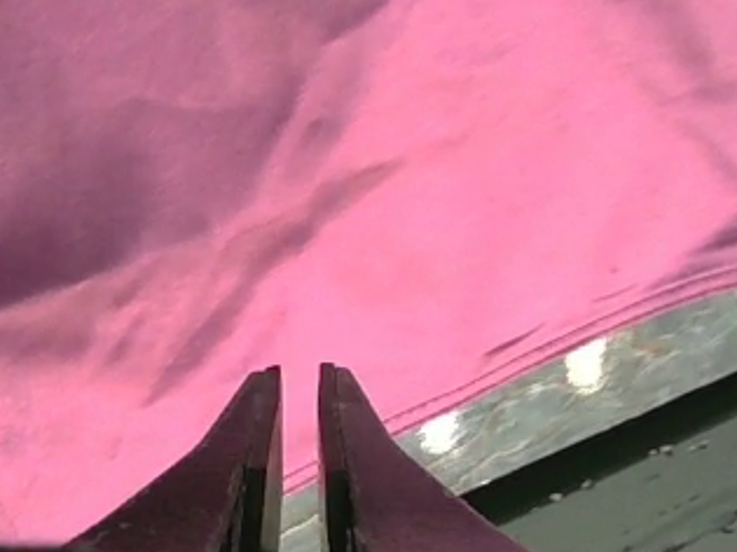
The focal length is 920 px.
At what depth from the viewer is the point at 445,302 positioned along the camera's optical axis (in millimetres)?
212

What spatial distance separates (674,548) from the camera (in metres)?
0.348

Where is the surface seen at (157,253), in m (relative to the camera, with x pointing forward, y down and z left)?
(0.166, -0.004, 0.039)

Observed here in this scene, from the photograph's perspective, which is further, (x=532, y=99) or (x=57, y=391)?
(x=532, y=99)

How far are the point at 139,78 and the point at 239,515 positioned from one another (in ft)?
0.271

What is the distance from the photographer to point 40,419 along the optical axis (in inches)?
6.79

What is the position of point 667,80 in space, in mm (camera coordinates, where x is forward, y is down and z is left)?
(209, -44, -66)

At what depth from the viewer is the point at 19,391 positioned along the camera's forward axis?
6.55 inches

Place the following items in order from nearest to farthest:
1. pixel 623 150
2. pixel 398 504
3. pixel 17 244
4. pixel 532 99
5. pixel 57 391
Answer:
1. pixel 398 504
2. pixel 17 244
3. pixel 57 391
4. pixel 532 99
5. pixel 623 150

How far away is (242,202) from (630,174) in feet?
0.328

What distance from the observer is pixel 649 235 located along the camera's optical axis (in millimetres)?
238

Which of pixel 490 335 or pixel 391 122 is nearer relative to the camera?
pixel 391 122

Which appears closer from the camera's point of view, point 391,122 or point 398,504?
point 398,504

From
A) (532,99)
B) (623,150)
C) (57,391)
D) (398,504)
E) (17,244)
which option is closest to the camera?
(398,504)

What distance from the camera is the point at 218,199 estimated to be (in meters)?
0.166

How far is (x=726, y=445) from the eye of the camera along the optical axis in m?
0.326

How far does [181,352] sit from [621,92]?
11.0 cm

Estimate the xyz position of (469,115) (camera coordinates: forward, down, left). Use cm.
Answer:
(18.5, -3.2, -2.0)

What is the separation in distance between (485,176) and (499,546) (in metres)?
0.123

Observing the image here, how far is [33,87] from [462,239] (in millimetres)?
100

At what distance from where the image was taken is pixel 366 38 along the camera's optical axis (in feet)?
0.534

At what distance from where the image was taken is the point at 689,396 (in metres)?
0.303
